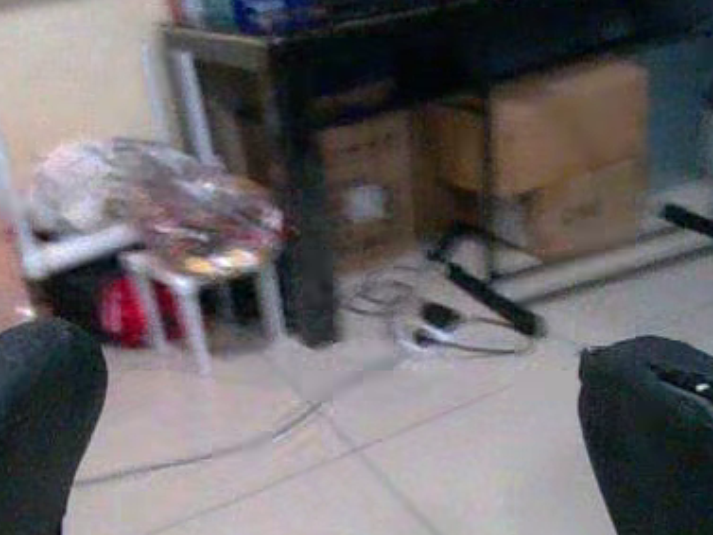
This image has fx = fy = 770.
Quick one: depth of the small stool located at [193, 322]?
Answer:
157.5 centimetres.
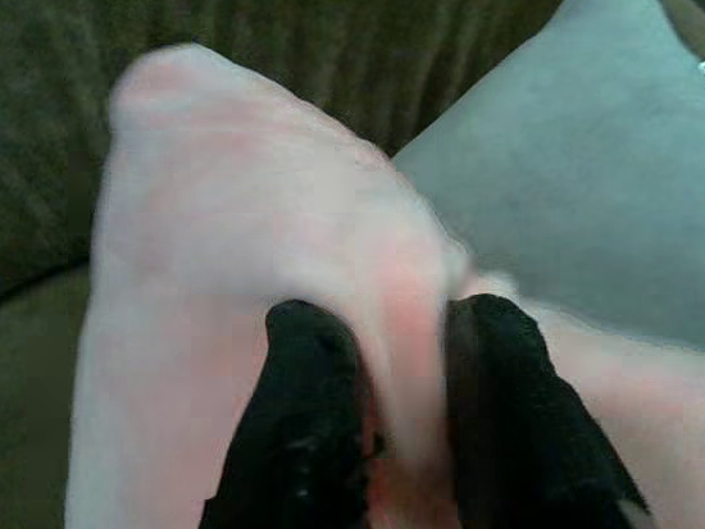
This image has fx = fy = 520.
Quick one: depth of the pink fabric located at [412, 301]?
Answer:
8.6 centimetres.
